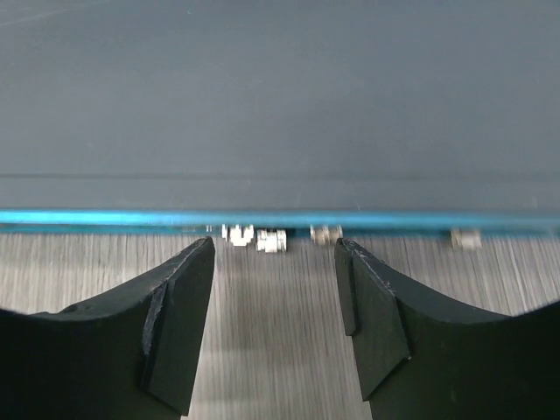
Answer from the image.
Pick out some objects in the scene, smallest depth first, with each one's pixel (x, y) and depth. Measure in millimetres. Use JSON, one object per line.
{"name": "small white plastic piece", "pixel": [323, 234], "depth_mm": 145}
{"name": "small white plastic piece", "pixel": [237, 234], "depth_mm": 152}
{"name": "dark gray panel", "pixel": [441, 104], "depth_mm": 152}
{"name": "small white plastic piece", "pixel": [465, 240], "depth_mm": 159}
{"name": "small white plastic piece", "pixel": [267, 241], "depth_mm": 162}

